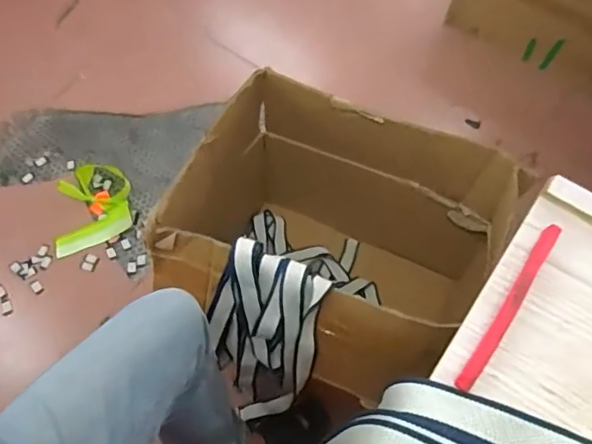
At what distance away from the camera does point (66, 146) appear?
4.843ft

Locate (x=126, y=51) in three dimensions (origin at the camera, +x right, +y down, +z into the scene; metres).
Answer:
(-0.583, -0.588, 1.852)

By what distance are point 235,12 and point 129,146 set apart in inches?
28.69

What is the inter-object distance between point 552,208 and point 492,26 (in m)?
1.330

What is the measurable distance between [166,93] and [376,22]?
0.775m

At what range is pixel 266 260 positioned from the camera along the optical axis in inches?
32.24

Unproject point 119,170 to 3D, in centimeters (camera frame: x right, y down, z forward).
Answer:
(-47.0, -13.6, 142.8)

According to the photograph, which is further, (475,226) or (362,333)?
(475,226)

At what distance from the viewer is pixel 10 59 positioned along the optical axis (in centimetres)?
181.3

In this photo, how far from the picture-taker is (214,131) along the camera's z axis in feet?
3.064

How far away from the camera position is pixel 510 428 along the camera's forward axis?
1.440ft

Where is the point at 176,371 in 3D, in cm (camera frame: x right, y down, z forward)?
(-15.4, 19.3, 69.4)

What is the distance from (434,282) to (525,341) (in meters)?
0.771

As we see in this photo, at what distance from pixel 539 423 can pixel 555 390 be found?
0.123ft

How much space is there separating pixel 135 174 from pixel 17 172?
0.322 meters

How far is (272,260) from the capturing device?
821 millimetres

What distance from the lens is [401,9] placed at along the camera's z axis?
186.8cm

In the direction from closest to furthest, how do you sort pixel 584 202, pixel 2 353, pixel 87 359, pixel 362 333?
1. pixel 584 202
2. pixel 87 359
3. pixel 362 333
4. pixel 2 353

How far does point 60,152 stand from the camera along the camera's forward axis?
146.7cm

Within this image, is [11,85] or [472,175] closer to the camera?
[472,175]

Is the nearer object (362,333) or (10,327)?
(362,333)

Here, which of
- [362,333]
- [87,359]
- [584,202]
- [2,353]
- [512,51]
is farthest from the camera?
[512,51]

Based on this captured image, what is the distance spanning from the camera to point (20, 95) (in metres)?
1.813
